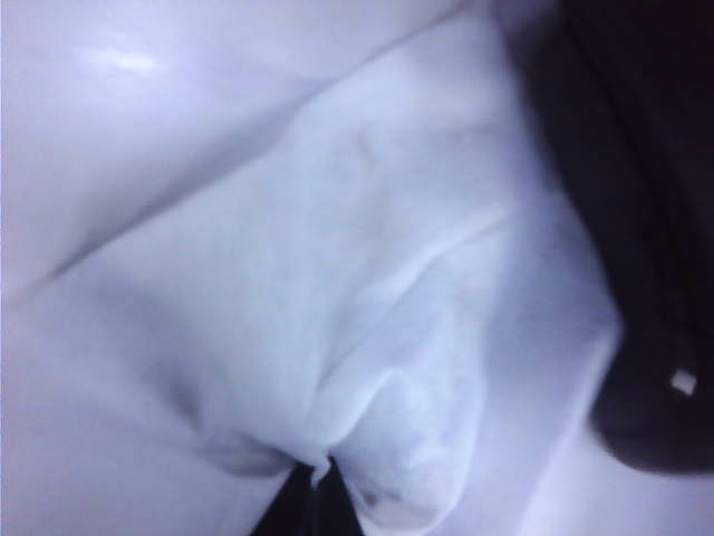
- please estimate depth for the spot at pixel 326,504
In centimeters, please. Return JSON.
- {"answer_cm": 8.2}
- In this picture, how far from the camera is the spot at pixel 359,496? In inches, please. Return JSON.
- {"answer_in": 4.4}
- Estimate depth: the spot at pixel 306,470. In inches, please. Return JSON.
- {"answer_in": 3.5}
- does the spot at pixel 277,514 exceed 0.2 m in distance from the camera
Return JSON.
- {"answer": false}
